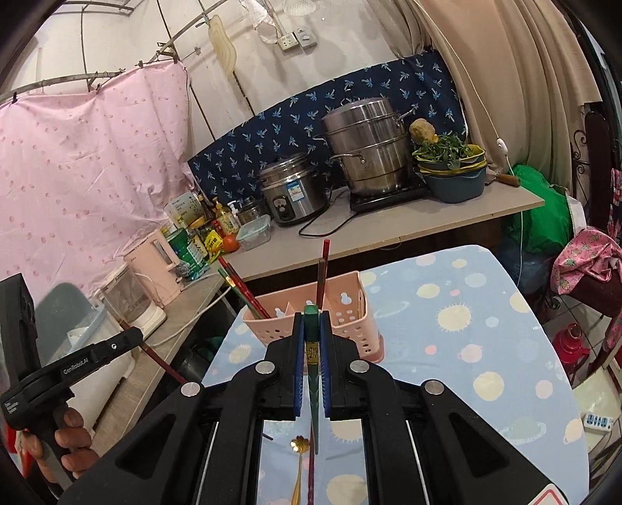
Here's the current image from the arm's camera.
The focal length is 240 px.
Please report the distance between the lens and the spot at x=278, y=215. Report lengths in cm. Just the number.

95.5

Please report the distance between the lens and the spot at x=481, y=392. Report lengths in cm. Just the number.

22.4

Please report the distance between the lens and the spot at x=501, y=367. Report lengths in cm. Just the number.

23.5

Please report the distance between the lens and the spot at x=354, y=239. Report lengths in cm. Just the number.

67.9

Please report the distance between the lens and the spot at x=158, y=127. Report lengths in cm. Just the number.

90.0

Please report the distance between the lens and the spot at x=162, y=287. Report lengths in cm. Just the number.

73.5

